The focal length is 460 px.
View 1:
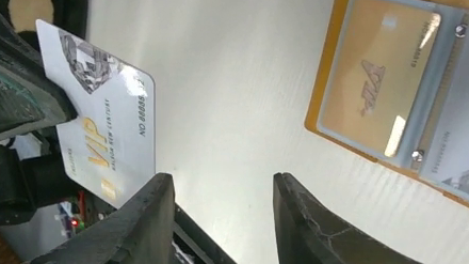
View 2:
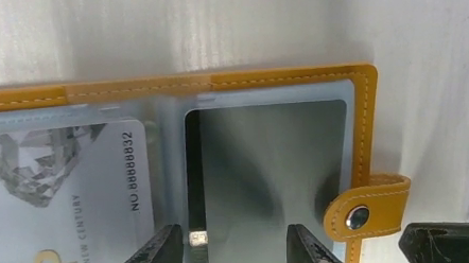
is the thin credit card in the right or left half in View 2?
left
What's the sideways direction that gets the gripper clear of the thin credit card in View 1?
left
